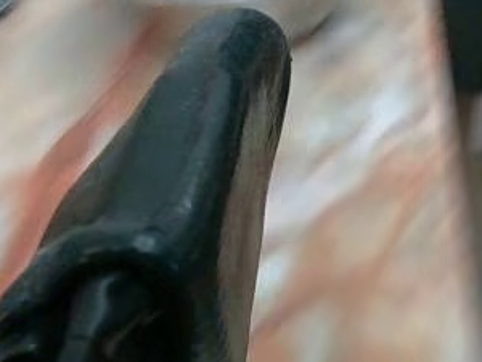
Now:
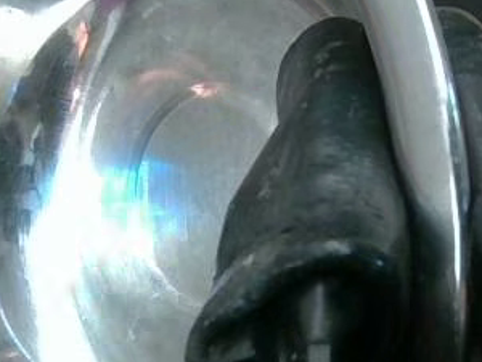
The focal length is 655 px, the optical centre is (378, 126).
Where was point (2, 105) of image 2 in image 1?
out of view
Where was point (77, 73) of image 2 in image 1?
out of view
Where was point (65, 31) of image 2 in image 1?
out of view
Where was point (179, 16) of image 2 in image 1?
out of view
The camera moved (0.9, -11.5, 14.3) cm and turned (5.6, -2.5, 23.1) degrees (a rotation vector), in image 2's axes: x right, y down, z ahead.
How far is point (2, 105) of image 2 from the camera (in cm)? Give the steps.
In image 1: out of view, so can't triangulate
Estimated depth ≈ 14.3 cm
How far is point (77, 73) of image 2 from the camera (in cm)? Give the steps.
In image 1: out of view, so can't triangulate
Estimated depth ≈ 14.2 cm
